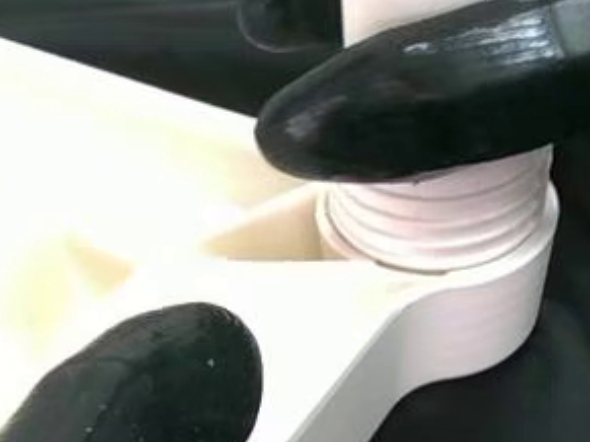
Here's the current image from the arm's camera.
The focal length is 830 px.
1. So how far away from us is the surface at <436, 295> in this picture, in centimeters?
The camera is 16.9 cm from the surface at <436, 295>.
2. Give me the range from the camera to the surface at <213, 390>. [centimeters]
I'd estimate 8.6 cm.
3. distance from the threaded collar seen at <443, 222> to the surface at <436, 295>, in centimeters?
Straight line: 1.6 cm.
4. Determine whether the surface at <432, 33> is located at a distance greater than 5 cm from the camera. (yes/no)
yes
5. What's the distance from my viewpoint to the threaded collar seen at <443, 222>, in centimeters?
The camera is 16.4 cm from the threaded collar seen at <443, 222>.
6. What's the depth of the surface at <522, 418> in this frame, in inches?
Its depth is about 7.0 in.
